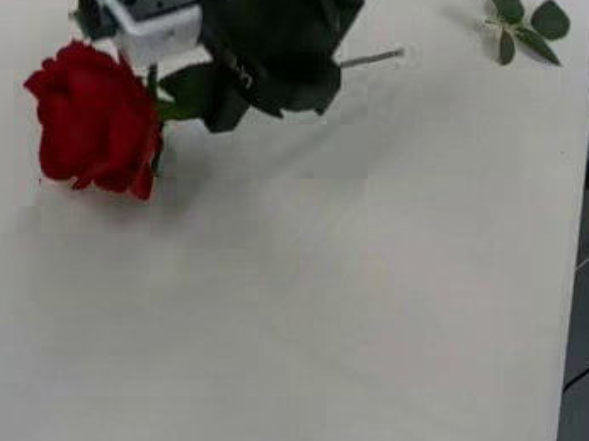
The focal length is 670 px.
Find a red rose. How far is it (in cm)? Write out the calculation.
Position in the image: (92, 116)
Edge pixels: (80, 188), (102, 54)
Size in pixels = sqrt((102 - 80)^2 + (188 - 54)^2) = 136 px
Actual size: about 7.7 cm
Depth = focal length * actual size / size in pixels = 670 * 7.7 / 136 = 37.9 cm
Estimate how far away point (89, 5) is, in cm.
31.5
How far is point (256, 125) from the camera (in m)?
0.500
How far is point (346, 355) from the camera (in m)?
0.416
